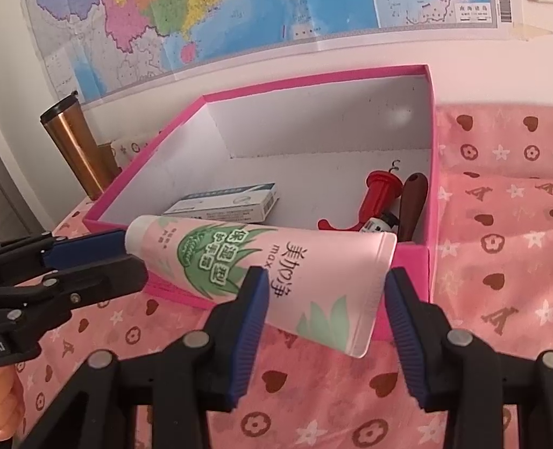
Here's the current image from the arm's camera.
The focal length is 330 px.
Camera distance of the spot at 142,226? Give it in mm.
177mm

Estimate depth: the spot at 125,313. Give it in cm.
32.1cm

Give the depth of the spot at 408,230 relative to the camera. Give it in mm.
245mm

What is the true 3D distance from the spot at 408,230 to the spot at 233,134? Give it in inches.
11.4in

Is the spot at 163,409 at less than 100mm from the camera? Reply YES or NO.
YES

